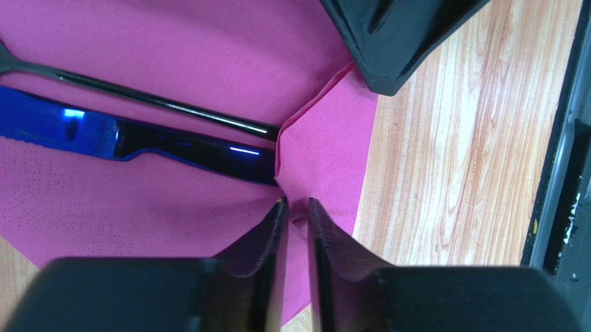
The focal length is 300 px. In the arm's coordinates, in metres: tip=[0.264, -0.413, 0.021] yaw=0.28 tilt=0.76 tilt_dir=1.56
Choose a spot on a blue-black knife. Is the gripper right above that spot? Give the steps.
Blue-black knife: pixel (173, 146)
Where the gripper would land: (296, 204)
Gap right in the image ≈ -0.057 m
Gap up in the image ≈ 0.031 m
Image right, in the arm's axes = (cos(yaw), sin(yaw)) = (cos(0.28), sin(0.28)) = (0.961, 0.276)
Image up, in the arm's axes = (-sin(yaw), cos(yaw)) = (-0.276, 0.961)
Move = gap right · image right + gap up · image up = -0.057 · (0.961, 0.276) + 0.031 · (-0.276, 0.961) = (-0.063, 0.014) m
New position = tip + move = (0.264, -0.413) + (-0.063, 0.014) = (0.201, -0.399) m
Length of the move = √((-0.063)² + 0.014²) = 0.065 m
Lined up (within 0.02 m)? 0.065 ≥ 0.02, so no
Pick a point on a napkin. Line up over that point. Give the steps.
Napkin: pixel (173, 49)
Where the gripper would land: (296, 204)
Gap right in the image ≈ -0.055 m
Gap up in the image ≈ 0.073 m
Image right, in the arm's axes = (cos(yaw), sin(yaw)) = (cos(0.28), sin(0.28)) = (0.961, 0.276)
Image up, in the arm's axes = (-sin(yaw), cos(yaw)) = (-0.276, 0.961)
Move = gap right · image right + gap up · image up = -0.055 · (0.961, 0.276) + 0.073 · (-0.276, 0.961) = (-0.073, 0.055) m
New position = tip + move = (0.264, -0.413) + (-0.073, 0.055) = (0.191, -0.358) m
Length of the move = √((-0.073)² + 0.055²) = 0.091 m
Already lined up (within 0.02 m)? 0.091 ≥ 0.02, so no
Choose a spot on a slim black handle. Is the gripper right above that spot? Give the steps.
Slim black handle: pixel (167, 104)
Where the gripper would land: (296, 204)
Gap right in the image ≈ -0.059 m
Gap up in the image ≈ 0.049 m
Image right, in the arm's axes = (cos(yaw), sin(yaw)) = (cos(0.28), sin(0.28)) = (0.961, 0.276)
Image up, in the arm's axes = (-sin(yaw), cos(yaw)) = (-0.276, 0.961)
Move = gap right · image right + gap up · image up = -0.059 · (0.961, 0.276) + 0.049 · (-0.276, 0.961) = (-0.070, 0.031) m
New position = tip + move = (0.264, -0.413) + (-0.070, 0.031) = (0.194, -0.382) m
Length of the move = √((-0.070)² + 0.031²) = 0.077 m
Lined up (within 0.02 m)? 0.077 ≥ 0.02, so no
